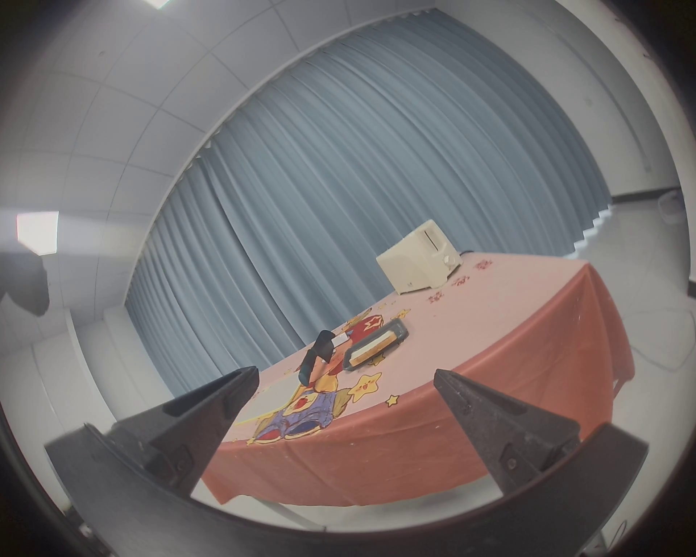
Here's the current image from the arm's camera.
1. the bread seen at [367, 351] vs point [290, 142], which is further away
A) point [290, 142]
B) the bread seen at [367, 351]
A
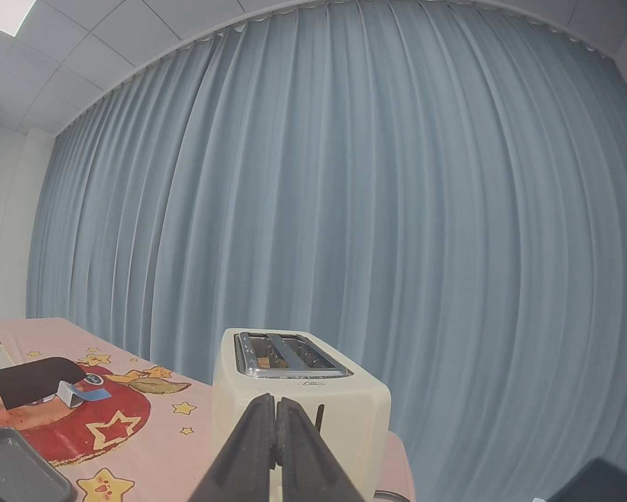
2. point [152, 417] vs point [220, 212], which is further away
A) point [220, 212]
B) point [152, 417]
A
